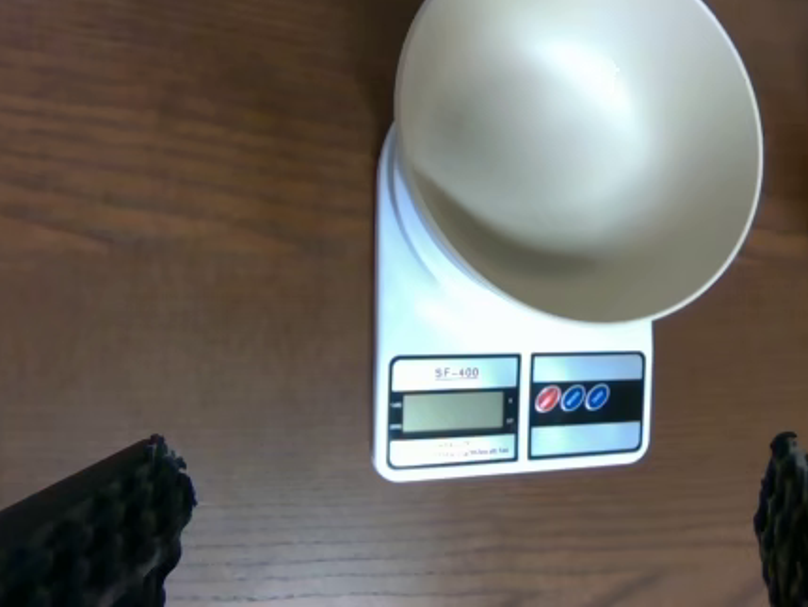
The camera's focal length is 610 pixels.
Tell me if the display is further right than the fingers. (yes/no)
No
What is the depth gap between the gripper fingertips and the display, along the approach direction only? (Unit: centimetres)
In the gripper's forward direction, the gap from the tips to the display measures 17.1 cm.
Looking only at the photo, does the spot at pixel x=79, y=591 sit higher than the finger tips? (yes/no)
No.
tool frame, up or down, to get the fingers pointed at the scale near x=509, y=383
For pointing at the scale near x=509, y=383, the required vertical shift in the gripper's own frame is down.
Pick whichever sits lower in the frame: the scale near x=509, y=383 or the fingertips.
In the frame, the fingertips appear lower than the scale near x=509, y=383.
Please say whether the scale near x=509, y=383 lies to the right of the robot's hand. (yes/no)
Yes
